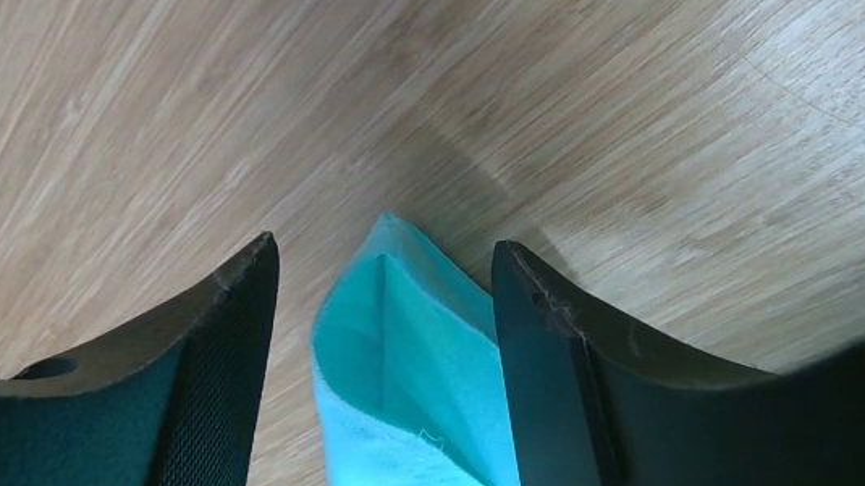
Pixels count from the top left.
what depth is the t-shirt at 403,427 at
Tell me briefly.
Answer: Maybe 17.1 centimeters.
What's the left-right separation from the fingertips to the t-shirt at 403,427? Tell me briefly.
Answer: 0.3 centimeters to the right.
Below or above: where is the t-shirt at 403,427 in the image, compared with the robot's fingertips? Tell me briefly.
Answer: In the image, the t-shirt at 403,427 is below the robot's fingertips.
